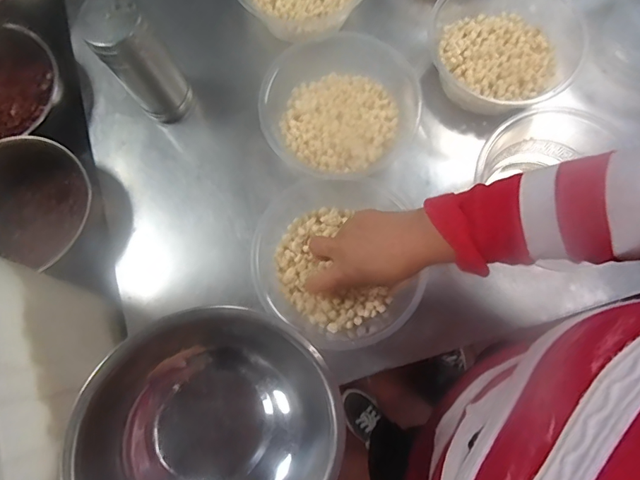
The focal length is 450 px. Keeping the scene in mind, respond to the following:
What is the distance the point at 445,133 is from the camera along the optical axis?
55.1 cm

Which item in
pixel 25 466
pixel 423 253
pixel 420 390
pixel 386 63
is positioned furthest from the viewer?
pixel 420 390

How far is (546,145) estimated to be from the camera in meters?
0.508

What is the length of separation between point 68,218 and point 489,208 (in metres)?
0.482

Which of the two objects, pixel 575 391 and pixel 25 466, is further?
pixel 25 466

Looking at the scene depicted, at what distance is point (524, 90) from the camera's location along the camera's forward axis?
510 millimetres

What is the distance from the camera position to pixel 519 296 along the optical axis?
0.492m

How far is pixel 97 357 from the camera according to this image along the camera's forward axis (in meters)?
0.422

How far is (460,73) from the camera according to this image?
512 millimetres

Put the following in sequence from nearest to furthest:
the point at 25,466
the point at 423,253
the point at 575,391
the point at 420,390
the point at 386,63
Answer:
1. the point at 575,391
2. the point at 25,466
3. the point at 423,253
4. the point at 386,63
5. the point at 420,390

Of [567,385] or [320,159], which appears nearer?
[567,385]

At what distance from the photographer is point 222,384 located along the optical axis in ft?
1.056

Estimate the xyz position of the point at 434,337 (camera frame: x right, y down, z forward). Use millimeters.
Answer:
(124, 106, 487)

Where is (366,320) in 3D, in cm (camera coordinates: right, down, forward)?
(4.9, 8.4, 46.5)

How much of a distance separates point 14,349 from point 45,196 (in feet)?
1.000

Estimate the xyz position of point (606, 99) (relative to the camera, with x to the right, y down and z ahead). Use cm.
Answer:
(34.8, -17.1, 54.3)

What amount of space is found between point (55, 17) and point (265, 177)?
0.350 m

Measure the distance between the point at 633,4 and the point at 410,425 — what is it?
3.423 ft

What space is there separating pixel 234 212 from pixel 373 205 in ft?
0.521

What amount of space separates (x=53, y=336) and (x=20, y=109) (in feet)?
1.241

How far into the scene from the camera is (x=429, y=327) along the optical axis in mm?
488

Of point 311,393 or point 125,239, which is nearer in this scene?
point 311,393

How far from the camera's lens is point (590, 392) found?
0.754ft
